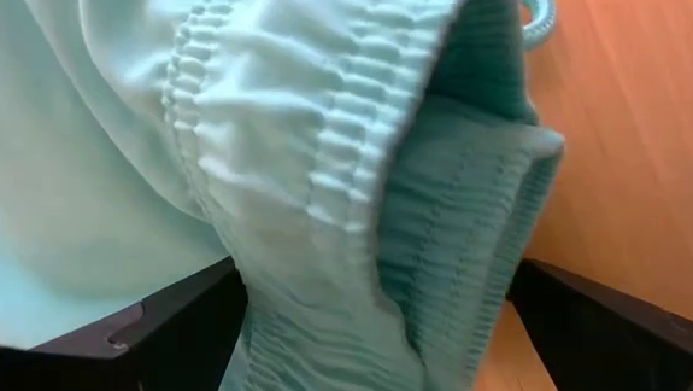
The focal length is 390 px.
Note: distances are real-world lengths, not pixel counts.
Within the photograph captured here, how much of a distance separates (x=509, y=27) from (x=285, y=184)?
0.053m

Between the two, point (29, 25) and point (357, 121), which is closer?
point (357, 121)

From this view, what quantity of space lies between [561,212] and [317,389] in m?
0.072

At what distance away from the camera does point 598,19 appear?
92 millimetres

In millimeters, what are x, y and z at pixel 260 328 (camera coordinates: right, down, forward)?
(-21, 32, 93)

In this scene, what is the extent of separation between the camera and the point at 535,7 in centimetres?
9.8

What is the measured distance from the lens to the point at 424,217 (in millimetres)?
84

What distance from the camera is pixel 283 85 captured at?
72 millimetres

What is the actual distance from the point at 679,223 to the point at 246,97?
0.318 ft

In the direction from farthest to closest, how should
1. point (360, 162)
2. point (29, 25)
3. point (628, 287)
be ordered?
point (29, 25) > point (628, 287) > point (360, 162)

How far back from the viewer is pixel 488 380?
0.106 meters

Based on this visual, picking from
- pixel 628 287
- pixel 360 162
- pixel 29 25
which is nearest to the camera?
pixel 360 162

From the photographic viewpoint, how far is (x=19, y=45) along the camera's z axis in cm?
13.9

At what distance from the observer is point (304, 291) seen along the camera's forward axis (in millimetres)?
82

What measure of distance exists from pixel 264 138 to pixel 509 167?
50mm

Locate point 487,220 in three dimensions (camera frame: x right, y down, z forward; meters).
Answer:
(0.029, 0.005, 0.081)

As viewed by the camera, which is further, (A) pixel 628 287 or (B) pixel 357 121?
(A) pixel 628 287

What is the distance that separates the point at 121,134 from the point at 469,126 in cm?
9.8

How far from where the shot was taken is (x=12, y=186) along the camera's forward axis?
0.139 meters

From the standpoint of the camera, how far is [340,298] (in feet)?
0.259

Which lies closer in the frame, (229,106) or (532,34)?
(229,106)

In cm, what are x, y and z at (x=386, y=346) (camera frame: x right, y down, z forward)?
(0.8, 3.2, 8.2)

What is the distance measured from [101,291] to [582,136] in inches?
6.07
